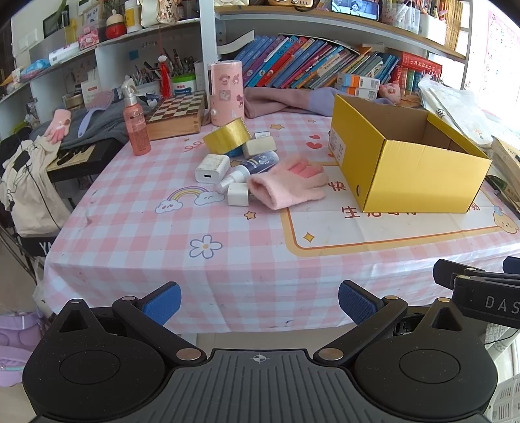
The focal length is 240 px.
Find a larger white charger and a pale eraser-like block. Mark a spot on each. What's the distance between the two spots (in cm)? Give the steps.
Larger white charger: at (212, 168), depth ~ 36.7 cm
Pale eraser-like block: at (259, 147), depth ~ 40.7 cm
Offset in the image plane ~ 8.7 cm
Depth offset = 40.7 - 36.7 = 4.0 cm
Total distance = sqrt(offset in the image plane**2 + depth offset**2) = sqrt(8.7**2 + 4.0**2) = 9.6 cm
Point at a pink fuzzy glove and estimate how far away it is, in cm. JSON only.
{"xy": [289, 185], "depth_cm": 34.6}
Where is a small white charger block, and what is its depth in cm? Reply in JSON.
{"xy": [238, 194], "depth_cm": 32.8}
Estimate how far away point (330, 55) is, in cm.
64.4
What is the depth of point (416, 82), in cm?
71.6
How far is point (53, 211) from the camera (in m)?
0.513
